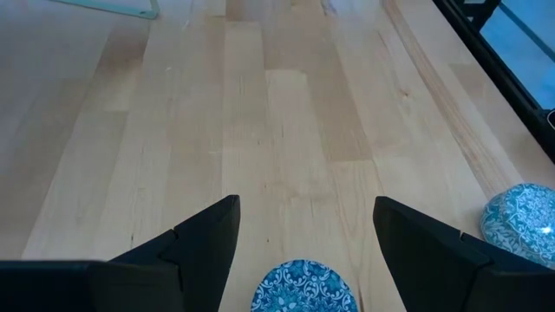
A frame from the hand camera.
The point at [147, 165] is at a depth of 25.1 centimetres.
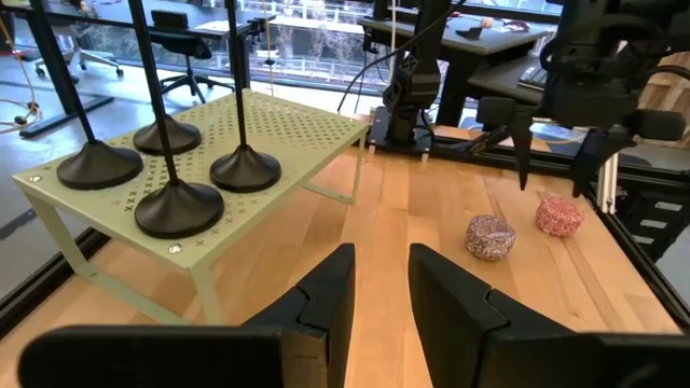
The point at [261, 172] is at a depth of 33.7 centimetres.
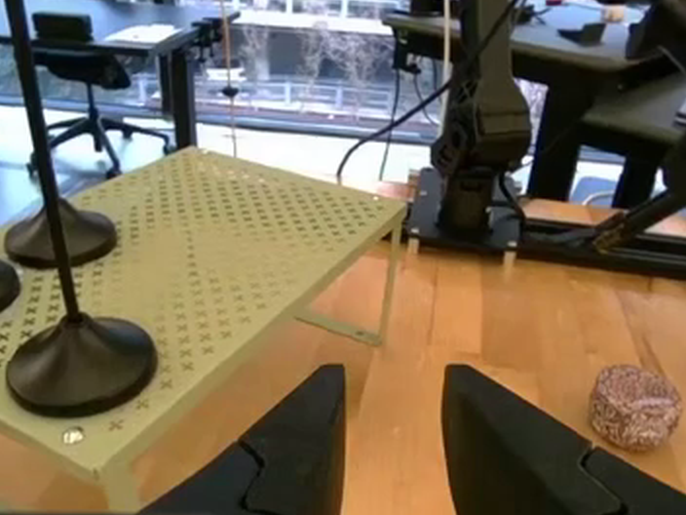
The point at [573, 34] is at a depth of 112.0 centimetres.
